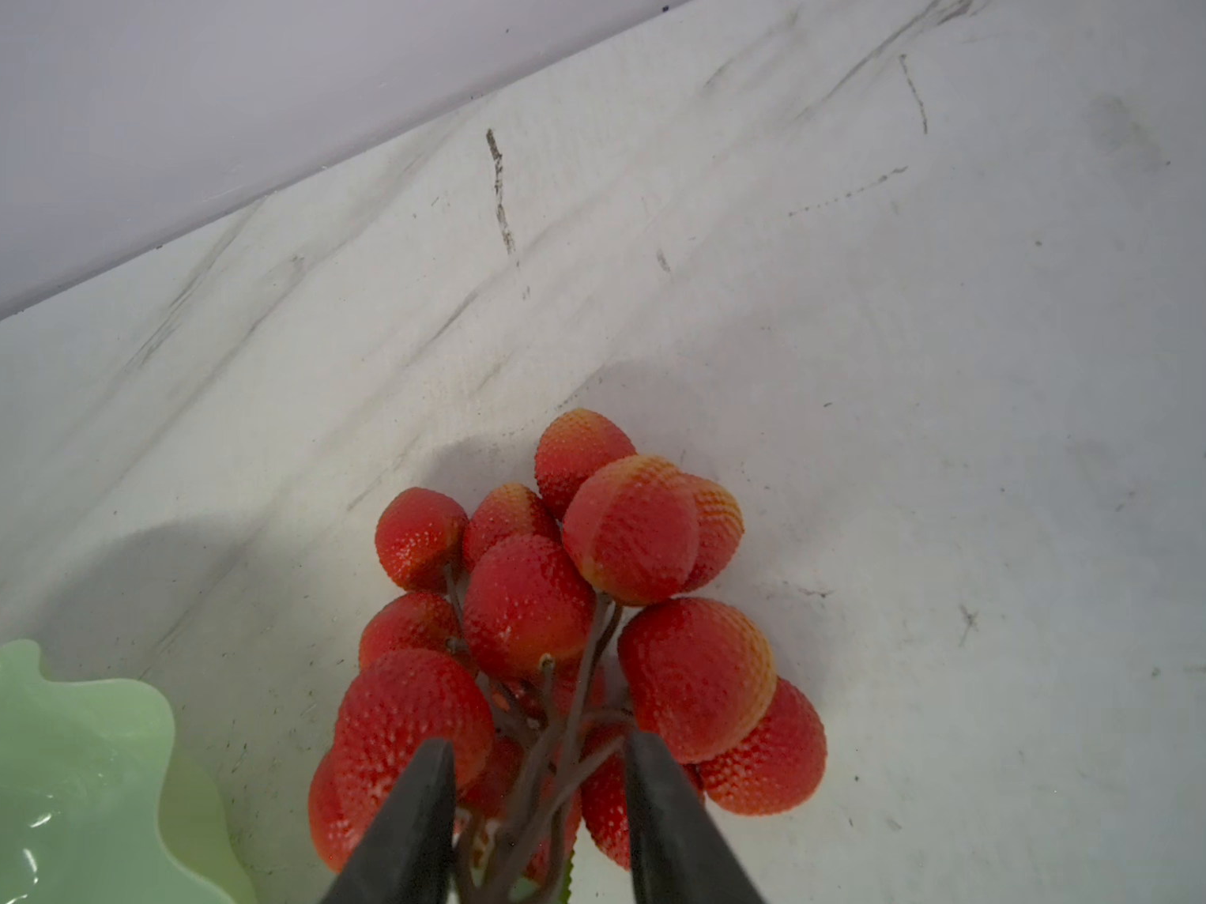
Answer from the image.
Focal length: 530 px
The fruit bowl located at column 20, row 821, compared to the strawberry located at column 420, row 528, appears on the left side in the image.
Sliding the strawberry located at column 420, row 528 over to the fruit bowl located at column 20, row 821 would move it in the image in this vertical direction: down.
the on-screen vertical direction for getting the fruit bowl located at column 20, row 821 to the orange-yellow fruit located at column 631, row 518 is up
